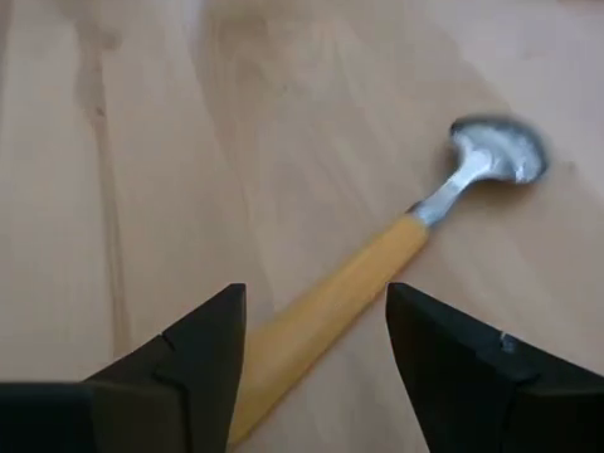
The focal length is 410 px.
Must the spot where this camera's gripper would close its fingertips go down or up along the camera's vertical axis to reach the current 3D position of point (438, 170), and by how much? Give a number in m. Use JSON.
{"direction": "up", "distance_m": 0.043}

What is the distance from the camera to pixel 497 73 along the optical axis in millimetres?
223

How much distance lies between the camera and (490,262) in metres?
0.15

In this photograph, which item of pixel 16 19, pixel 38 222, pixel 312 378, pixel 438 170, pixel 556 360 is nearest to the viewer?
pixel 556 360

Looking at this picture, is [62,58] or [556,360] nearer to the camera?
[556,360]

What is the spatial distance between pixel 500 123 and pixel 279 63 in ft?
0.37

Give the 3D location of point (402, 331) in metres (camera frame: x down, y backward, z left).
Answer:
(0.025, -0.097, -0.023)

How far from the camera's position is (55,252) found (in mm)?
141

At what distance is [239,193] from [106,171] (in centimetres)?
5.8

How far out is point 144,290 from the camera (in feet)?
0.44

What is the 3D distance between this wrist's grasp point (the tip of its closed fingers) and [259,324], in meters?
0.03

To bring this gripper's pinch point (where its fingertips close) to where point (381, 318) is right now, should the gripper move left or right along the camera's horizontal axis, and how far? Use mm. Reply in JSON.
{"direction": "right", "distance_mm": 21}

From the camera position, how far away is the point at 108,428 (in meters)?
0.04

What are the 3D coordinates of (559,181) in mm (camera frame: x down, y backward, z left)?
(-19, -176, -108)

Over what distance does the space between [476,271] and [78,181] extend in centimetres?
15.8

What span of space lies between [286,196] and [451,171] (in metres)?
0.07

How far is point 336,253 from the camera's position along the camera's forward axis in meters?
0.15

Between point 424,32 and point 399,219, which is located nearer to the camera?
point 399,219

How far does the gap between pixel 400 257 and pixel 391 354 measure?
0.109 ft

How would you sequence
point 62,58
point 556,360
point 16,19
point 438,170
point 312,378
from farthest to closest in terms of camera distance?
point 16,19 → point 62,58 → point 438,170 → point 312,378 → point 556,360

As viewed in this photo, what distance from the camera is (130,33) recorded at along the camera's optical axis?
0.23 m

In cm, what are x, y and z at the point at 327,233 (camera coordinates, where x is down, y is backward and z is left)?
(0.3, -15.3, -0.9)

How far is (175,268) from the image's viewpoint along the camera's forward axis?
140 millimetres

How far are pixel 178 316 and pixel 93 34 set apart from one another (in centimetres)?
19.0

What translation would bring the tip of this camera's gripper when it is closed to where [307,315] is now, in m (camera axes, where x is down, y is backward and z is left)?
(0.009, -0.019, 0.003)

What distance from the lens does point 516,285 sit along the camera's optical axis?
145mm

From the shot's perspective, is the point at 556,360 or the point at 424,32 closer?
the point at 556,360
